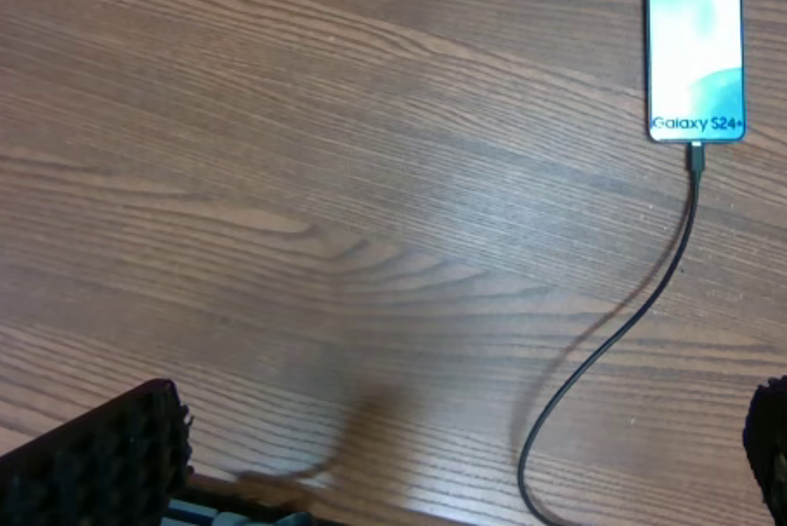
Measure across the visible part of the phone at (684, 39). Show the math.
Actual size: about 7.5 cm
Edges: (647, 41), (743, 38)
Apparent size = sqrt((743 - 647)^2 + (41 - 38)^2) = 96 px
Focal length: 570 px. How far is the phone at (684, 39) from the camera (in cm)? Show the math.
Distance from the camera = focal length * actual size / apparent size = 570 * 7.5 / 96 = 44.5 cm
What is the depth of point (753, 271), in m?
0.431
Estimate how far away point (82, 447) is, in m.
0.073
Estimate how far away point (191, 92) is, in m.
0.413
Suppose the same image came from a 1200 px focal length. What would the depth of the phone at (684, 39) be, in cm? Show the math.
Distance from the camera = focal length * actual size / apparent size = 1200 * 7.5 / 96 = 93.8 cm
